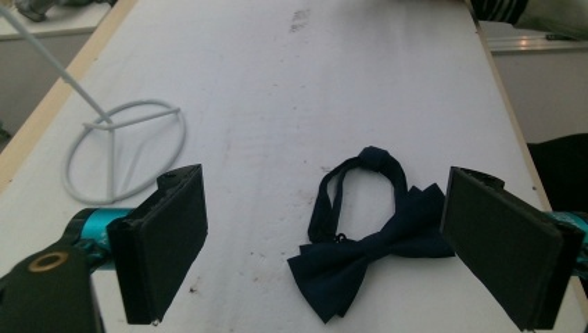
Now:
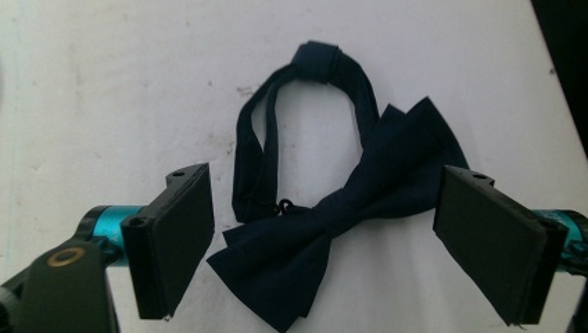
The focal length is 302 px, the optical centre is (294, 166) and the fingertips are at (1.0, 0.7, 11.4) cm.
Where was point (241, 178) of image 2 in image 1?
[317, 216]
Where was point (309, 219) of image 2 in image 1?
[355, 245]
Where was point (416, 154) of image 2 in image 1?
[428, 217]
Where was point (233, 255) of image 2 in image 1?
[304, 260]
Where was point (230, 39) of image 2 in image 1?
[322, 139]
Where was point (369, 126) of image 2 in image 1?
[401, 197]
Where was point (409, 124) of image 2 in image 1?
[424, 196]
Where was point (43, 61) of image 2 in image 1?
[211, 135]
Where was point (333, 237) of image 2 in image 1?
[370, 261]
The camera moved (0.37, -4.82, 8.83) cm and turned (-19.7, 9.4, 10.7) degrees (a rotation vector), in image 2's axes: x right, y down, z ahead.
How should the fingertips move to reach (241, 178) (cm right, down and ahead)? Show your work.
Same point in image 1: (317, 216)
Lens distortion: small
Corrected for the turn = (317, 216) rotated by (19.7, -9.4, -10.7) degrees = (266, 111)
Shift in y = 111 - 178 = -67 px
Pixels from centre = 111 - 166 = -55 px
Depth = (focal length * move down - pixels from centre * move ahead) / shift = (302 * (-4.82) - (-55) * 8.83) / (-67) = (-1455.64 - (-485.65)) / (-67) = -969.99 / (-67) = 14.5 cm
Right of the camera = (x - centre x) * depth / focal length = (241 - 294) * 14.5 / 302 = -2.5 cm
Down from the camera = (y - centre y) * depth / focal length = (178 - 166) * 14.5 / 302 = 0.6 cm
From the fingertips = (right, down, depth) - fingertips = (-2.5, 0.6, 14.5) - (1.0, 0.7, 11.4) = (-3.5, -0.1, 3.1) cm
Between the fingers? no
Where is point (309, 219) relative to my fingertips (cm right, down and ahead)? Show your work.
Same point in image 1: (355, 245)
Lens distortion: small
Corrected for the turn = (355, 245) rotated by (19.7, -9.4, -10.7) degrees = (307, 132)
Shift in y = 132 - 219 = -87 px
Pixels from centre = 132 - 166 = -34 px
Depth = (focal length * move down - pixels from centre * move ahead) / shift = (302 * (-4.82) - (-34) * 8.83) / (-87) = (-1455.64 - (-300.22)) / (-87) = -1155.42 / (-87) = 13.3 cm
Right of the camera = (x - centre x) * depth / focal length = (309 - 294) * 13.3 / 302 = 0.7 cm
Down from the camera = (y - centre y) * depth / focal length = (219 - 166) * 13.3 / 302 = 2.3 cm
From the fingertips = (right, down, depth) - fingertips = (0.7, 2.3, 13.3) - (1.0, 0.7, 11.4) = (-0.3, 1.6, 1.9) cm
Between the fingers? no
